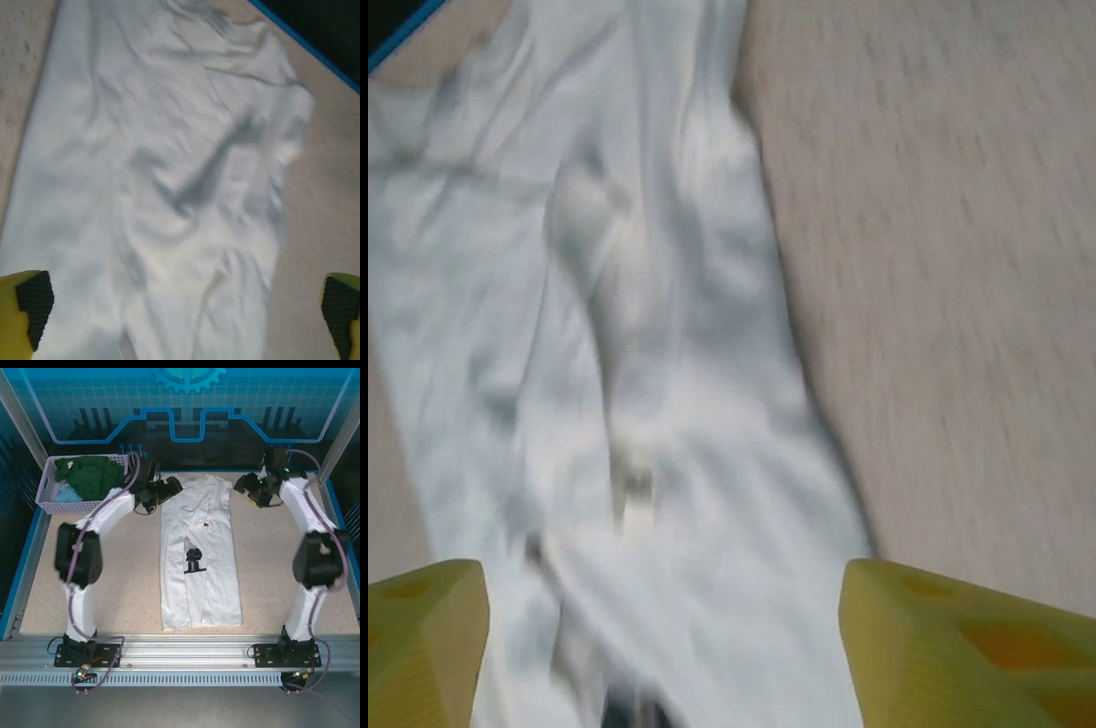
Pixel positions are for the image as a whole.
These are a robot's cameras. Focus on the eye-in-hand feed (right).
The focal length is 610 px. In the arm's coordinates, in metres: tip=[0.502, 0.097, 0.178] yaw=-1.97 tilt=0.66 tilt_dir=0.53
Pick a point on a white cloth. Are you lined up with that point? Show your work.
White cloth: pixel (604, 328)
Where the gripper would land if lowered straight down: (885, 420)
Offset right in the image ~ -0.133 m
Offset up in the image ~ 0.036 m
Image right, in the arm's axes = (cos(yaw), sin(yaw)) = (cos(-1.97), sin(-1.97)) = (-0.389, -0.921)
Image up, in the arm's axes = (-sin(yaw), cos(yaw)) = (0.921, -0.389)
Move = offset right * image right + offset up * image up = -0.133 * (-0.389, -0.921) + 0.036 * (0.921, -0.389) = (0.085, 0.108) m
Target = tip + move = (0.502, 0.097) + (0.085, 0.108) = (0.587, 0.205) m
Length of the move = sqrt(0.085**2 + 0.108**2) = 0.137 m
Lined up (within 0.02 m)? 0.137 >= 0.02, so no
